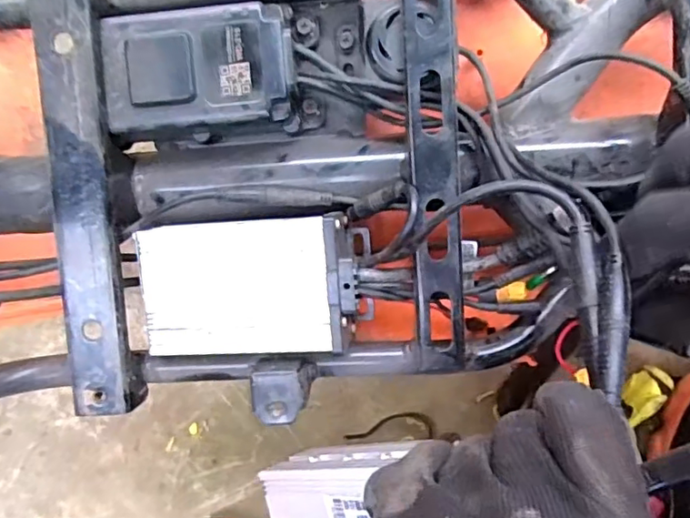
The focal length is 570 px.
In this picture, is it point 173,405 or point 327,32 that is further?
point 173,405

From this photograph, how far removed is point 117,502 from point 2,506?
4.29 inches

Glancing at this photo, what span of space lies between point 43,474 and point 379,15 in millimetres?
503

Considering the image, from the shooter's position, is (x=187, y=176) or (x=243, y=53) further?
(x=187, y=176)

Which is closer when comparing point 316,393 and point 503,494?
point 503,494

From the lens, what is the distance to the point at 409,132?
0.274 metres

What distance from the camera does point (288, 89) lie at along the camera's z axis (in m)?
0.282

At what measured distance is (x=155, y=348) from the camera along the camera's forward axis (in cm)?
29.9

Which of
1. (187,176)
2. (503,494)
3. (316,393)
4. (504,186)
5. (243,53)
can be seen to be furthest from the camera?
(316,393)

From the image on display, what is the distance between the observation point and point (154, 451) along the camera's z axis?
0.526 m

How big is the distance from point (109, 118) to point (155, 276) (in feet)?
0.269

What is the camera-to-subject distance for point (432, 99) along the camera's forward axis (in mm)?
279

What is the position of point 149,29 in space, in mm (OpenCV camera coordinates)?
(-96, -112, 279)

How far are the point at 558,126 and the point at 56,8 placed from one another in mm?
252

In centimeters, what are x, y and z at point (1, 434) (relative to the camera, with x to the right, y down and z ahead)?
(-32.0, 16.4, 52.6)

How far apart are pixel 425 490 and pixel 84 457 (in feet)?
1.509

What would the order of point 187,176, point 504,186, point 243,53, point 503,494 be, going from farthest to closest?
point 187,176, point 243,53, point 504,186, point 503,494

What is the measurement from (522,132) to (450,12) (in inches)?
2.71

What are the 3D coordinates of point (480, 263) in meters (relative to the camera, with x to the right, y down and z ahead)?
(0.069, 0.002, 0.293)

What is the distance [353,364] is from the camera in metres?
0.304

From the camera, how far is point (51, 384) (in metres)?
0.320

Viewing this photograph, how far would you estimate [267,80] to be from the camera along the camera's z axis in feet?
0.913

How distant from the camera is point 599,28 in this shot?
0.921ft
